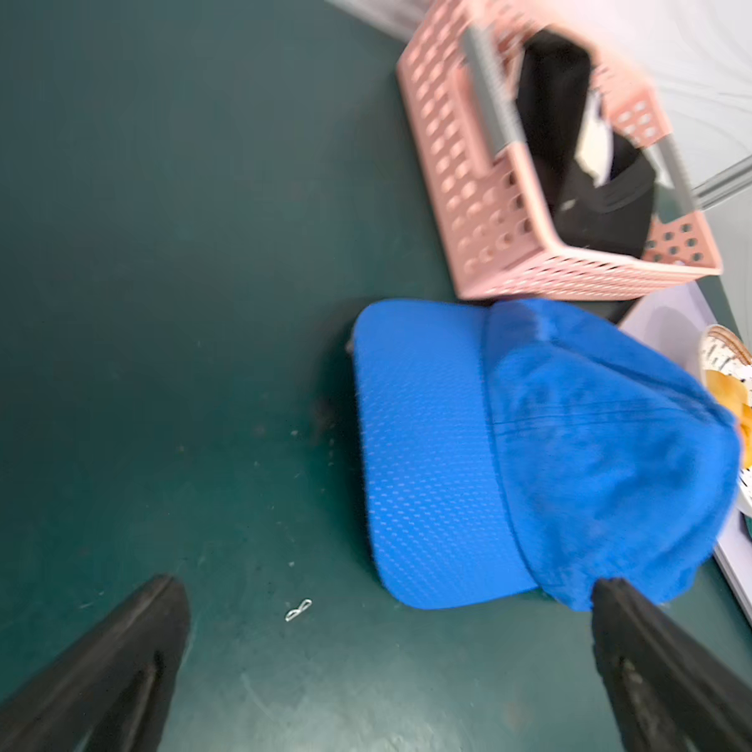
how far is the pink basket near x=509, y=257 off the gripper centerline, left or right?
7.4 cm to the right.
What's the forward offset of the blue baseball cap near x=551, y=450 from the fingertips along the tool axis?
11.6 cm.
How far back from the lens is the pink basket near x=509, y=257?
25.5 cm.
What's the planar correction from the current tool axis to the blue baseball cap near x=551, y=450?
8.6 cm to the right and 5.0 cm down.
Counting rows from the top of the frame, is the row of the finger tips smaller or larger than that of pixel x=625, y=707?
Smaller.
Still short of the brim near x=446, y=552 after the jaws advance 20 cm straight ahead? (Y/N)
N.
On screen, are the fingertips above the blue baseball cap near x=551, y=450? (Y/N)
N.
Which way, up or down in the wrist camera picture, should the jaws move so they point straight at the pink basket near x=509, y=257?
Up.
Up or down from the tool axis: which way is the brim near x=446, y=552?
Down.
